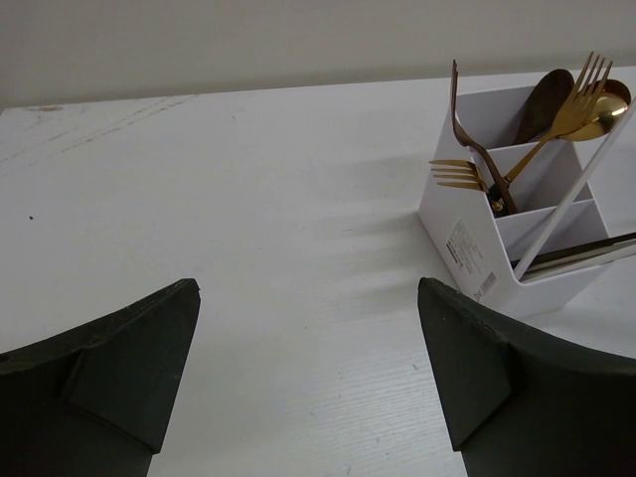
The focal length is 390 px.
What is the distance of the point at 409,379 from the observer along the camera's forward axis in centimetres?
30.5

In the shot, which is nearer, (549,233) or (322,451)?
(322,451)

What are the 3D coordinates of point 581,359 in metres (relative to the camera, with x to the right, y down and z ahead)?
(0.047, 0.021, 0.069)

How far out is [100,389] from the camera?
0.272 feet

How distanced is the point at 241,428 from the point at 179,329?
0.600 ft

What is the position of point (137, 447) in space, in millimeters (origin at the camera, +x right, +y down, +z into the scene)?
(-47, 52, 99)

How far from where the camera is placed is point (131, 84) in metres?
0.514

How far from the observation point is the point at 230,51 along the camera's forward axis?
508mm

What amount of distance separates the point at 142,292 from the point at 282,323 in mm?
128

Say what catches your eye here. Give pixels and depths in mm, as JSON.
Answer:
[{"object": "container", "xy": [467, 238], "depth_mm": 324}]

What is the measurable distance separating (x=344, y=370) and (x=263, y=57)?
0.425 meters

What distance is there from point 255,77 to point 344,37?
0.437 feet

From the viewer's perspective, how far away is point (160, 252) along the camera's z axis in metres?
0.368

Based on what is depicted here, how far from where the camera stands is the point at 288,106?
520mm

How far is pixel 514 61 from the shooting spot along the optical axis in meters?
0.619

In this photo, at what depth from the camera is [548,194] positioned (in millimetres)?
344

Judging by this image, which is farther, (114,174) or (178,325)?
(114,174)

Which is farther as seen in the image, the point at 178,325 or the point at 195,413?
the point at 195,413
